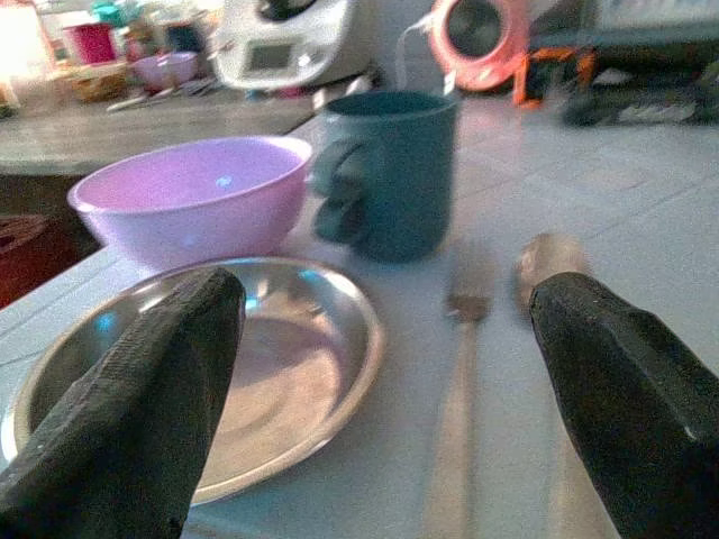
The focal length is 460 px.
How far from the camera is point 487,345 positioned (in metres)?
0.20

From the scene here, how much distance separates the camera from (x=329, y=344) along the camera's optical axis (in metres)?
0.20

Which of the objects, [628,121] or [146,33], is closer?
[628,121]

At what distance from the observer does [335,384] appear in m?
0.18

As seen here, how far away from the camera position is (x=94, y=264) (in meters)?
0.31

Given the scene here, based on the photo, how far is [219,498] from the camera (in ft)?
0.41

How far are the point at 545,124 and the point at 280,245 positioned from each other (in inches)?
14.87

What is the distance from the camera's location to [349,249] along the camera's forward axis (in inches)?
11.23

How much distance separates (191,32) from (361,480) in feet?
3.75

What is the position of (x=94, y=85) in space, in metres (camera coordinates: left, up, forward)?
(0.556, 0.374, 0.945)

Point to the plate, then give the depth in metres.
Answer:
[283,380], 0.194 metres

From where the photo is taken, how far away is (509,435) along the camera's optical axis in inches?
6.39

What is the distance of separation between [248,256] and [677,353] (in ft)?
0.70

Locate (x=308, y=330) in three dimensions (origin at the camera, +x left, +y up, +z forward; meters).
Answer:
(0.023, -0.031, 0.208)

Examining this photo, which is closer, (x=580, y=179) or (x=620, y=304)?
(x=620, y=304)

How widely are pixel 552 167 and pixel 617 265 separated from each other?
0.552ft

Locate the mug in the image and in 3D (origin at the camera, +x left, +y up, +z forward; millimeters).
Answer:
(389, 168), at (-15, 47, 226)

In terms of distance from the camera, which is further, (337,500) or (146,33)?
(146,33)

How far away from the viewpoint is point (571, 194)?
0.34 m

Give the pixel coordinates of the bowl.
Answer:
[196,198]
